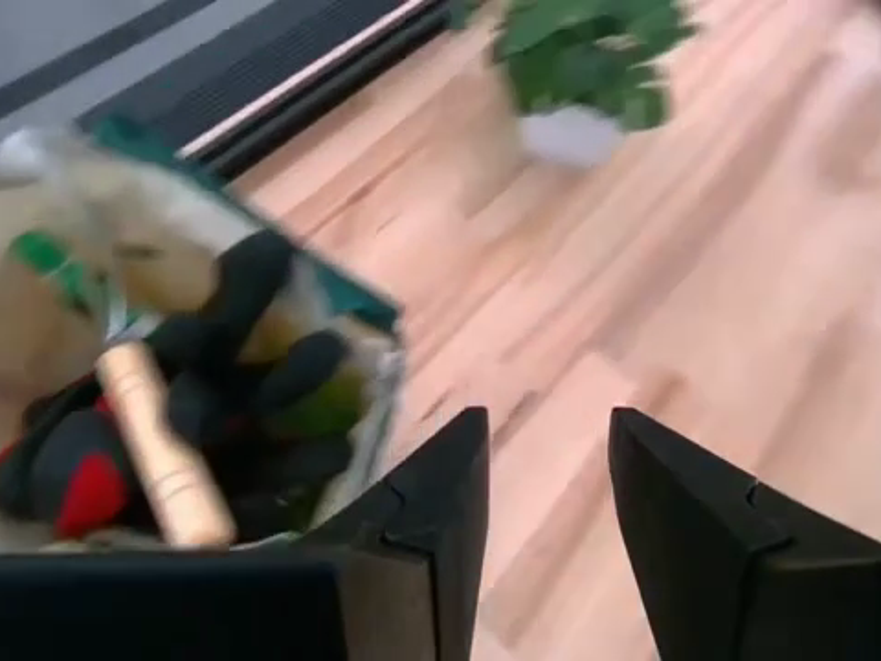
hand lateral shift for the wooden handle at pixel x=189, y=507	4 in left
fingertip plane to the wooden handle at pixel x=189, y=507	3 in
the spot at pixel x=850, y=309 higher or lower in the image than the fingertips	higher
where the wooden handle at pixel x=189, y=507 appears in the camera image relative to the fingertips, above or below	below
